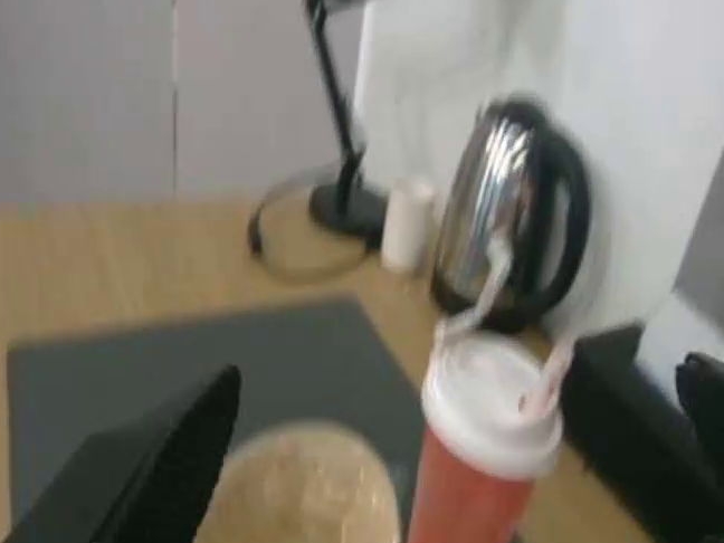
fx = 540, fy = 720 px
Distance of the cup at <473, 499> from the lens in cm? Just the number.
31.1
Tell me how far into the scene point <607, 168> sits, measured from the camera. (in cm) Just the number.
69.8
Could you estimate how far point <605, 74> is from the camera in cm? Just the number.
69.4
Say the depth of point <520, 177>. (in cm) Just the number.
68.8
Estimate the camera's range to point <27, 11>. (in cm) Just the number.
114.0
